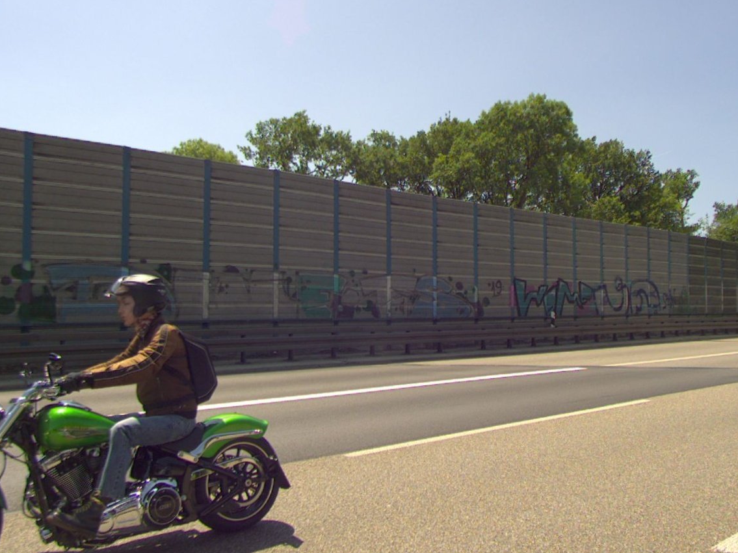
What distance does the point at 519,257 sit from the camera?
78.5 feet

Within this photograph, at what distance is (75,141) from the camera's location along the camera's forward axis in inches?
562

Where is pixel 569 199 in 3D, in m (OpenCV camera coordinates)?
(19.15, -6.96, 61.47)

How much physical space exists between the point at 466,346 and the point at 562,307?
6139mm

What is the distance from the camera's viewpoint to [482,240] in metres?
22.7

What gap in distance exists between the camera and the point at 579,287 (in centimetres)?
2624

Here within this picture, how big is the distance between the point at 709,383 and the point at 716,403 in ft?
8.27

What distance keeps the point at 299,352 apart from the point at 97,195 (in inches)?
252

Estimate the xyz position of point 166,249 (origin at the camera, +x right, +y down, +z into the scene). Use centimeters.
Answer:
(-481, -62, 1542)

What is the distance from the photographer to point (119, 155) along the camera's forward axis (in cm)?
1488

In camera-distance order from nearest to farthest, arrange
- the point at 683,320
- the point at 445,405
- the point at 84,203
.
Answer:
the point at 445,405, the point at 84,203, the point at 683,320

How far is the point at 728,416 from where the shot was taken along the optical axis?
854 cm

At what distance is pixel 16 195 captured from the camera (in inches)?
530

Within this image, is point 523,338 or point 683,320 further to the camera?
point 683,320

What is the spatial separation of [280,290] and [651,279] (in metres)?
19.9

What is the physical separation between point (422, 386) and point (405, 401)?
190 cm

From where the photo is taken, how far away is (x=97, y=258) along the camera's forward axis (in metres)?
14.4

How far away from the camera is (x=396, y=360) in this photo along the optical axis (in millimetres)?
17148

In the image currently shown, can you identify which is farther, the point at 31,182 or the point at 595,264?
the point at 595,264

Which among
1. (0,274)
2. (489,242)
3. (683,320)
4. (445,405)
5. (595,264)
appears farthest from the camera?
(683,320)

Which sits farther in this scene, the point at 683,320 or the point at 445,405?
the point at 683,320

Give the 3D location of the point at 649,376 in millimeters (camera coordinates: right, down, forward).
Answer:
(5895, 2028, 13447)

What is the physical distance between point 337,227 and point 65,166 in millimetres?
7348
